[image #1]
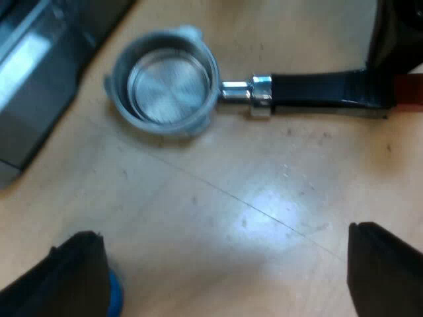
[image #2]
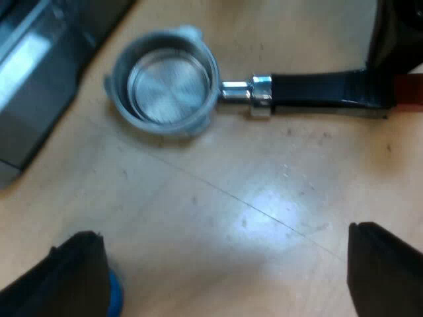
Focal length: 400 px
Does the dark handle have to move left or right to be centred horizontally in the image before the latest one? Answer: left
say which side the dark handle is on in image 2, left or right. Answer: right
